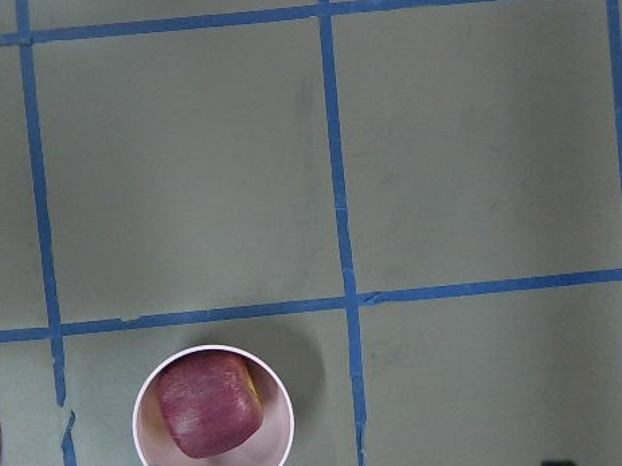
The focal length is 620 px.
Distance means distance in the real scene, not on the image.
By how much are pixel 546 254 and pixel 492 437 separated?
0.520 feet

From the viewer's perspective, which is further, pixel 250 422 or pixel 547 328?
pixel 547 328

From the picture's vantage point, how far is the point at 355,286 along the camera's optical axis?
0.515 meters

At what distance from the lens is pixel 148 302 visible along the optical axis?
1.669 feet

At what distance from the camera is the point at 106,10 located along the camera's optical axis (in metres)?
0.506

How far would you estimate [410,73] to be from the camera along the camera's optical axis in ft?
1.694

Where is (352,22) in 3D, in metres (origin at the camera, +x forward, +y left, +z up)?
(0.514, -0.034, 0.171)

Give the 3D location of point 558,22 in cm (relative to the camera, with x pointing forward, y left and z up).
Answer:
(52.1, -20.2, 17.3)

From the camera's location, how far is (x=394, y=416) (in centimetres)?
51.6

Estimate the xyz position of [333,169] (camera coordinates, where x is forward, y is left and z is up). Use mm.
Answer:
(514, -19, 52)

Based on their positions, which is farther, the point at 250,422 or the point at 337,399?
the point at 337,399

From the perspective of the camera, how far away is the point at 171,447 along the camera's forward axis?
47.7cm

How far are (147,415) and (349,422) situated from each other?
16.5cm

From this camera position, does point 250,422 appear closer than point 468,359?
Yes

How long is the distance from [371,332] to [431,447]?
109mm

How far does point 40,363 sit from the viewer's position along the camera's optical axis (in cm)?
50.4

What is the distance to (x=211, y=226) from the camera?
20.09 inches

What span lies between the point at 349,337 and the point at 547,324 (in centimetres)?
16.4

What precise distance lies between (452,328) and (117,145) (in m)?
0.313

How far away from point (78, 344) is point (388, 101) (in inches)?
12.73

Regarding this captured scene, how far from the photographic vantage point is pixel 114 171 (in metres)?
0.507
